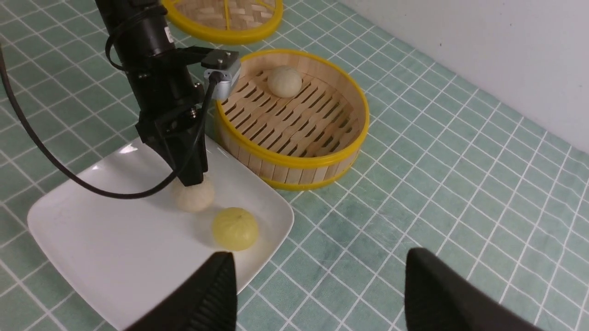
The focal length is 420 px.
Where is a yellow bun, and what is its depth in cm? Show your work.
Location: (236, 232)
Edge pixels: (211, 229), (258, 229)
Span in pixels = 258 - 211 = 47 px
Physical span ≈ 5.5 cm
Distance from the camera = focal length × physical span / span in pixels = 420 × 5.5 / 47 = 49.1 cm
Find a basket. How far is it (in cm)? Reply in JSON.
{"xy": [295, 137], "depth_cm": 61.3}
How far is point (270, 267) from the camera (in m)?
0.511
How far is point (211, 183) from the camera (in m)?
0.536
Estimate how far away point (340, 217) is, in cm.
57.4
